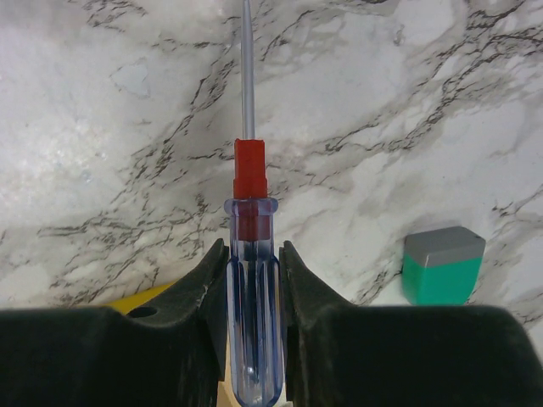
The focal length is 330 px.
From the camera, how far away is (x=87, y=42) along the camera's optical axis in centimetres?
13.3

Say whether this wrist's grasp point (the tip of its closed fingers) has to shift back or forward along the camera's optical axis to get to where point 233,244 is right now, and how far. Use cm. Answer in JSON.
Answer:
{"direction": "back", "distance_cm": 2.3}

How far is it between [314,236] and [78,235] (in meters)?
0.123

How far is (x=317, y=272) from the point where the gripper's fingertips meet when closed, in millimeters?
67

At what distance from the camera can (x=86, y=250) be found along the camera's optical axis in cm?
16.5

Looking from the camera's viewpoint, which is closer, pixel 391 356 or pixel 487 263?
pixel 391 356

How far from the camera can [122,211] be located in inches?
6.38

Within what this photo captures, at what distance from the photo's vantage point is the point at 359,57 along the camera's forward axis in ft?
0.521

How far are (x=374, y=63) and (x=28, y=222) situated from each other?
0.182m

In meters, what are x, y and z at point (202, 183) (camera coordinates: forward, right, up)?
(0.166, -0.036, 0.011)

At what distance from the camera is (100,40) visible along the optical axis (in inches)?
5.25

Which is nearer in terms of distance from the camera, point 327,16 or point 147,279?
point 327,16

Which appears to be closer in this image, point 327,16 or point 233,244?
point 233,244

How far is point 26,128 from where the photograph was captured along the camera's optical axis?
0.457 ft

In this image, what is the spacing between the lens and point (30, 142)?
0.464 feet

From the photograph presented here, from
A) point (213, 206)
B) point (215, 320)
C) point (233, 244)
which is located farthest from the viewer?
point (213, 206)

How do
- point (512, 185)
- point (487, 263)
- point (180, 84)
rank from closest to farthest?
point (180, 84)
point (512, 185)
point (487, 263)

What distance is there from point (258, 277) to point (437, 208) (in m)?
0.138

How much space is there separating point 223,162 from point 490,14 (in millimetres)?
153

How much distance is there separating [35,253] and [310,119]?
5.91 inches

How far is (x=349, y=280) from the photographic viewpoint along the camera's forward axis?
0.693 ft

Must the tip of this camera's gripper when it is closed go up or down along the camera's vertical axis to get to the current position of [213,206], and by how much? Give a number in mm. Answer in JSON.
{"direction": "up", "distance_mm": 19}

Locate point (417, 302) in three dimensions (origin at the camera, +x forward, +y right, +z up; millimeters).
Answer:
(211, 92, -62)

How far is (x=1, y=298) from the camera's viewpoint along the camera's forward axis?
16.5 centimetres

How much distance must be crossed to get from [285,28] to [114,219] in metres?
0.121

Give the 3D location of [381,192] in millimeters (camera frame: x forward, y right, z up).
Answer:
(191, 62, 7)

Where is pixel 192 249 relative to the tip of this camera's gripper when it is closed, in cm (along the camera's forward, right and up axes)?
(2.9, -3.8, -0.4)
